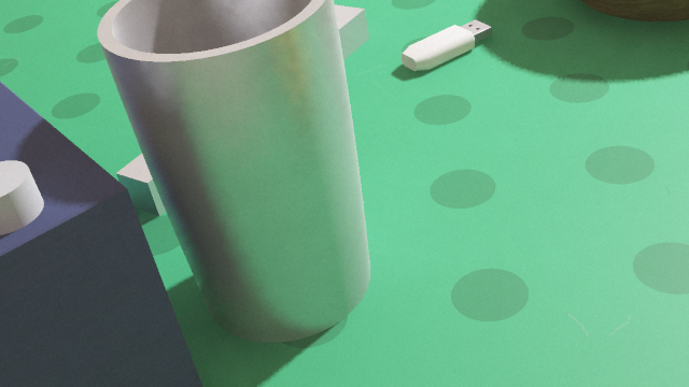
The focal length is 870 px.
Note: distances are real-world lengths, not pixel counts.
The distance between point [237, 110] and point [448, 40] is 20.1 cm.
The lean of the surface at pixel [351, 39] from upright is 0 deg.
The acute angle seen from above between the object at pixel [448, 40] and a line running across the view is 33 deg.
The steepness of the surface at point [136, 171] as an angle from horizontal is 0 deg.
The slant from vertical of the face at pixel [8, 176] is 90 deg.
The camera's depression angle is 36 deg.
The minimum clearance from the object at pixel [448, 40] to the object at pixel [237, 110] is 11.2 cm.
